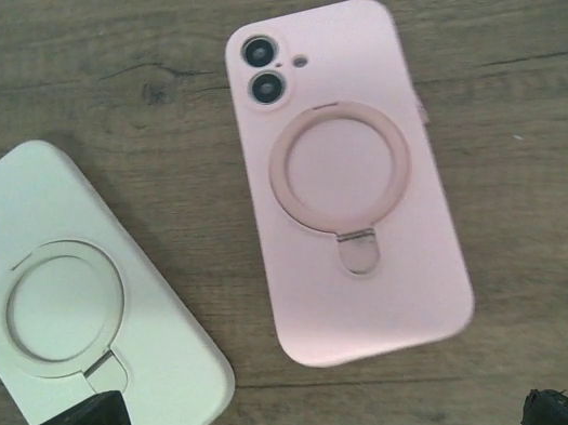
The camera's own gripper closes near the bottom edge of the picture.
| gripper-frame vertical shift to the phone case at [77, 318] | down by 22 mm |
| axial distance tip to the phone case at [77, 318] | 75 mm |
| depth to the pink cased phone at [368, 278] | 162 mm |
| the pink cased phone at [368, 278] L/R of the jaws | right |
